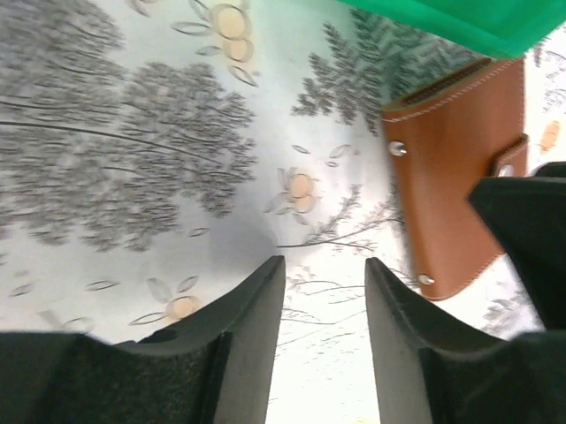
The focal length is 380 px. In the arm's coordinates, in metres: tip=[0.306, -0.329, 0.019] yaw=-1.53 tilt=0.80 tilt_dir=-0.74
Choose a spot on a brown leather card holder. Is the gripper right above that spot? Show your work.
Brown leather card holder: at (452, 124)
Where the gripper would land: (308, 253)
Offset right in the picture ≈ 0.056 m
Offset up in the picture ≈ 0.052 m
Picture right, in the arm's axes = (cos(yaw), sin(yaw)) = (cos(-1.53), sin(-1.53)) = (0.041, -0.999)
Picture up, in the arm's axes = (-sin(yaw), cos(yaw)) = (0.999, 0.041)
Move = offset right · picture right + offset up · picture up = 0.056 · (0.041, -0.999) + 0.052 · (0.999, 0.041) = (0.054, -0.054) m
Target = tip + move = (0.306, -0.329) + (0.054, -0.054) = (0.360, -0.383) m
Distance to move = √(0.054² + (-0.054)²) = 0.076 m
Lined up (within 0.02 m)? 0.076 ≥ 0.02, so no
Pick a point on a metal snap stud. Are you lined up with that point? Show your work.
Metal snap stud: at (398, 149)
Where the gripper would land: (308, 253)
Offset right in the picture ≈ 0.036 m
Offset up in the picture ≈ 0.042 m
Picture right, in the arm's axes = (cos(yaw), sin(yaw)) = (cos(-1.53), sin(-1.53)) = (0.041, -0.999)
Picture up, in the arm's axes = (-sin(yaw), cos(yaw)) = (0.999, 0.041)
Move = offset right · picture right + offset up · picture up = 0.036 · (0.041, -0.999) + 0.042 · (0.999, 0.041) = (0.043, -0.034) m
Target = tip + move = (0.306, -0.329) + (0.043, -0.034) = (0.349, -0.363) m
Distance to move = √(0.043² + (-0.034)²) = 0.055 m
Lined up (within 0.02 m)? 0.055 ≥ 0.02, so no
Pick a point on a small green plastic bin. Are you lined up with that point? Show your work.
Small green plastic bin: at (496, 26)
Where the gripper would land: (308, 253)
Offset right in the picture ≈ 0.052 m
Offset up in the picture ≈ 0.086 m
Picture right, in the arm's axes = (cos(yaw), sin(yaw)) = (cos(-1.53), sin(-1.53)) = (0.041, -0.999)
Picture up, in the arm's axes = (-sin(yaw), cos(yaw)) = (0.999, 0.041)
Move = offset right · picture right + offset up · picture up = 0.052 · (0.041, -0.999) + 0.086 · (0.999, 0.041) = (0.088, -0.048) m
Target = tip + move = (0.306, -0.329) + (0.088, -0.048) = (0.394, -0.377) m
Distance to move = √(0.088² + (-0.048)²) = 0.100 m
Lined up (within 0.02 m)? 0.100 ≥ 0.02, so no
